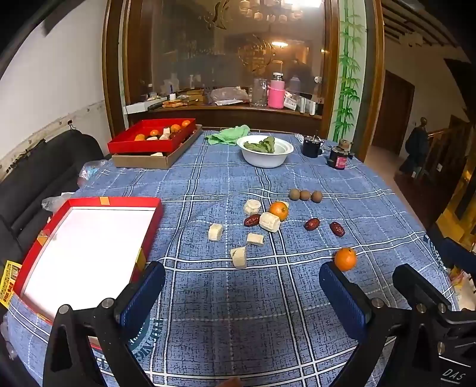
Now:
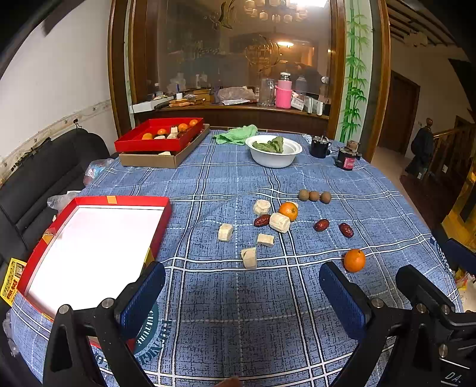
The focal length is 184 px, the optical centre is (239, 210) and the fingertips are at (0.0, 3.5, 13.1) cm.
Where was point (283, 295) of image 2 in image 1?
[273, 294]
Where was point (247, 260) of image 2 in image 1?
[237, 260]
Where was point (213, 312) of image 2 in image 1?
[204, 311]
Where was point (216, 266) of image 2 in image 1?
[206, 266]
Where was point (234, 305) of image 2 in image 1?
[224, 304]
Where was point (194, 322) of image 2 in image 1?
[184, 321]
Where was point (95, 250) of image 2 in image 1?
[88, 251]
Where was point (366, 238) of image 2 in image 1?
[357, 236]
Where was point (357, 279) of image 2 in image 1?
[348, 277]
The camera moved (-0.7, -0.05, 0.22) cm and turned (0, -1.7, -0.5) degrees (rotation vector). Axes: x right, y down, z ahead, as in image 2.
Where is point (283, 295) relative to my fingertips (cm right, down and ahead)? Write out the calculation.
Match in image 1: (273, 294)
Lens distortion: too large to triangulate
Estimated depth ≈ 20.6 cm
Right of the camera ≈ 5.4 cm
Down from the camera ≈ 10.4 cm
From the fingertips = (right, down, depth) - fingertips = (5.4, 10.4, 20.6) - (0.0, 3.5, 13.1) = (5.4, 6.9, 7.5) cm
If I closed now, would that point be between the fingertips? no
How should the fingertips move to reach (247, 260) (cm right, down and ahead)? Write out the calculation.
Match in image 1: (237, 260)
Lens distortion: small
Corrected for the turn = (237, 260) rotated by (0, 1.7, 0.5) degrees = (242, 260)
Disparity in x = 242 - 247 = -5 px, too small to triangulate
Estimated depth ≈ 22.2 cm
Right of the camera ≈ 1.0 cm
Down from the camera ≈ 6.2 cm
From the fingertips = (right, down, depth) - fingertips = (1.0, 6.2, 22.2) - (0.0, 3.5, 13.1) = (1.0, 2.7, 9.1) cm
If I closed now, would that point be between the fingertips? no
